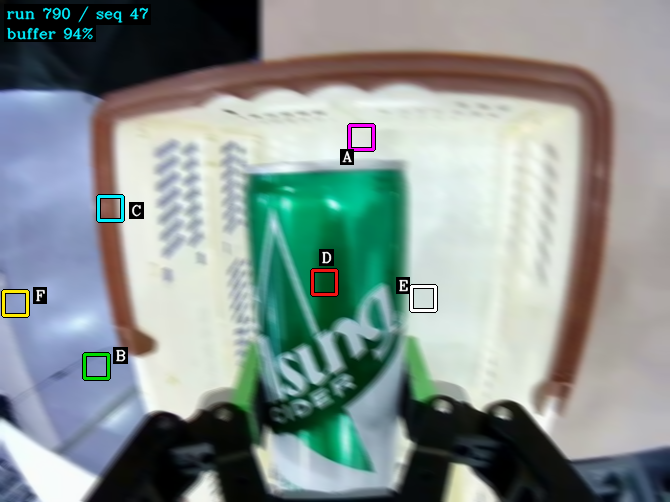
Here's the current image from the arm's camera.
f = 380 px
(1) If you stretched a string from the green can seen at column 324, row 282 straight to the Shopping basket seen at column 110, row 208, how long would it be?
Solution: 154 millimetres
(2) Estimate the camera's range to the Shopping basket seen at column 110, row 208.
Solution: 187 millimetres
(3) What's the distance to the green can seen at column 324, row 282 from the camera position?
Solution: 101 millimetres
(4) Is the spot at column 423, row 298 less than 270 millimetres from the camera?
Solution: no
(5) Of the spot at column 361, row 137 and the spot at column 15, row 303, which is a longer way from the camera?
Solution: the spot at column 15, row 303
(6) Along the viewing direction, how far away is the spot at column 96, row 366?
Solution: 1803 millimetres
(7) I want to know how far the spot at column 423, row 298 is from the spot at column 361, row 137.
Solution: 164 millimetres
